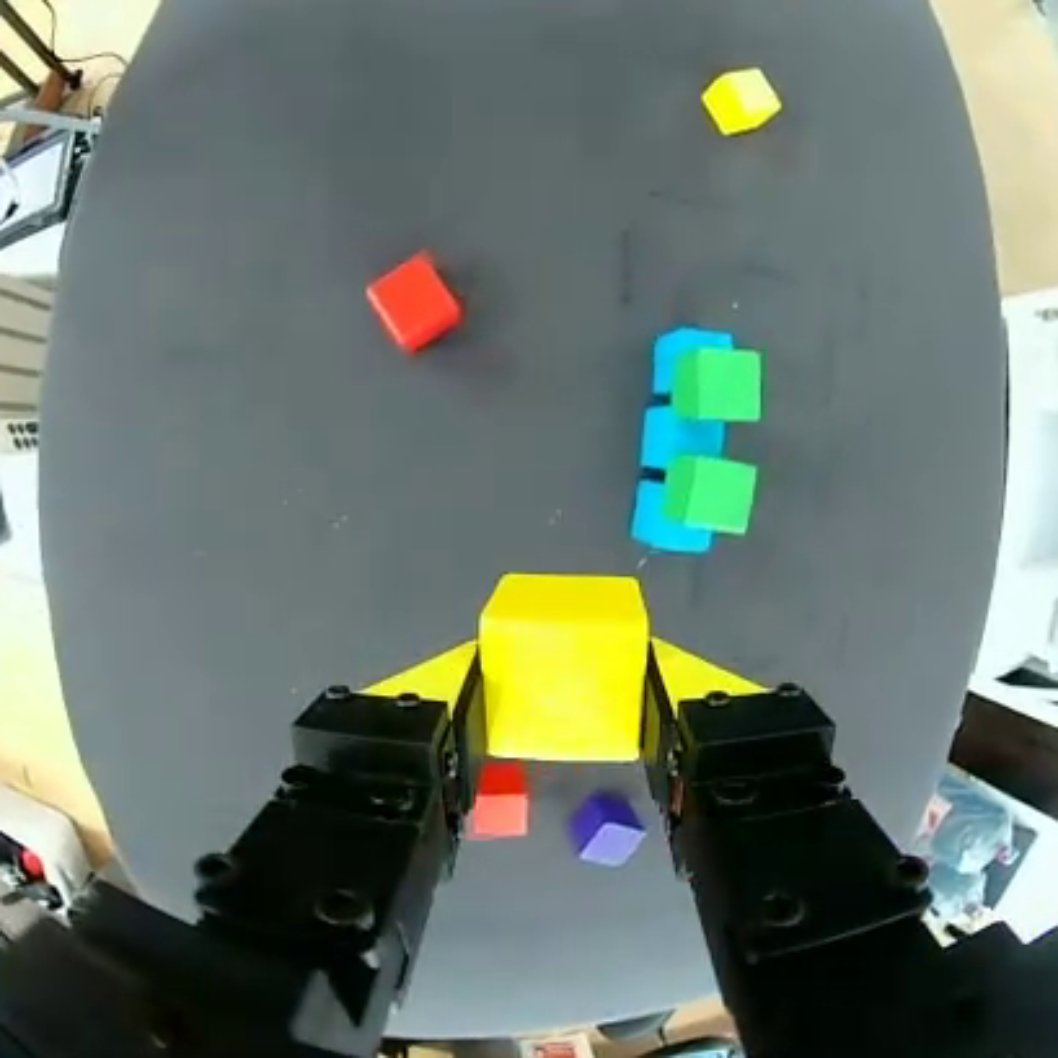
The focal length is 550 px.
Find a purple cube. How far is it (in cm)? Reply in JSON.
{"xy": [609, 831], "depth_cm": 24.7}
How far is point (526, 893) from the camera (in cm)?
26.9
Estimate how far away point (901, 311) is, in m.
0.32
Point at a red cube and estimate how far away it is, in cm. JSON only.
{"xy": [415, 301], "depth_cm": 21.8}
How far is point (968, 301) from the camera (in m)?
0.34
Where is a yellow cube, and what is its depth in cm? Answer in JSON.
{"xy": [741, 99], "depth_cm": 25.7}
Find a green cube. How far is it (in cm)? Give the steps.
Pixel: (707, 492)
Edges: (666, 487), (751, 499)
Apparent span = √((751 - 666)² + (499 - 487)²) = 86 px
Physical span ≈ 3.7 cm
Distance from the camera = focal length × physical span / apparent span = 550 × 3.7 / 86 = 23.7 cm
